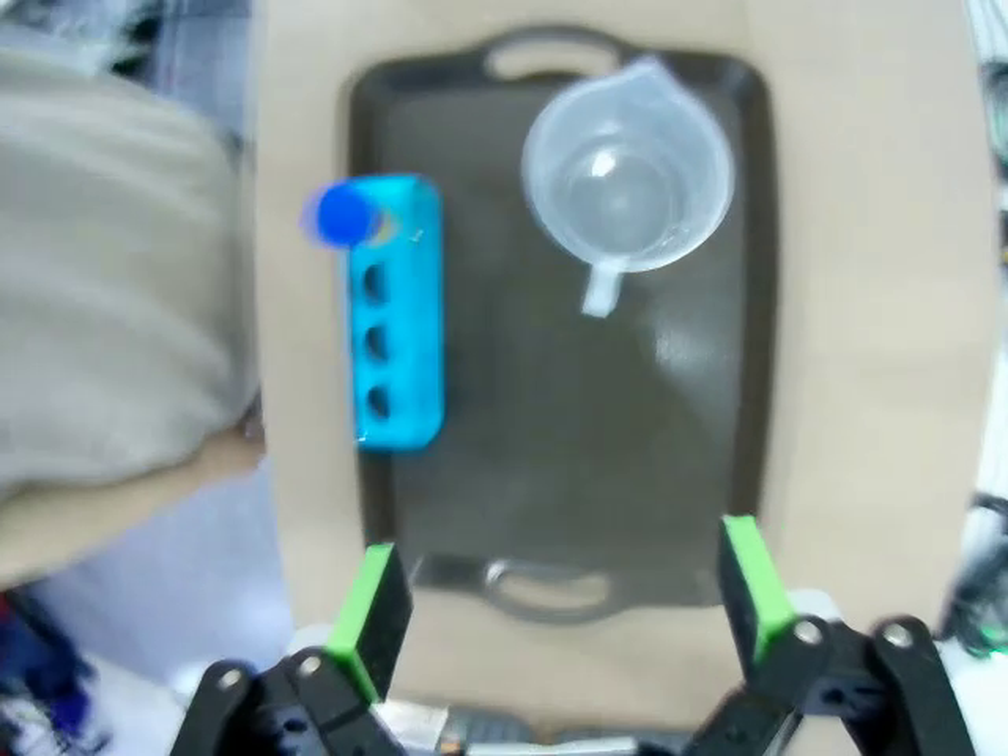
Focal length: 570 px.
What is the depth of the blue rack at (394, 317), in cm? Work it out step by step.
Actual size ≈ 17.8 cm
Edge pixels: (372, 177), (388, 451)
Size in the image = √((388 − 372)² + (451 − 177)²) = 274 px
Depth = focal length × actual size / size in the image = 570 × 17.8 / 274 = 37.0 cm
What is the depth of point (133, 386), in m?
0.385
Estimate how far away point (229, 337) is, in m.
0.472
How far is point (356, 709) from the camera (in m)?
0.083
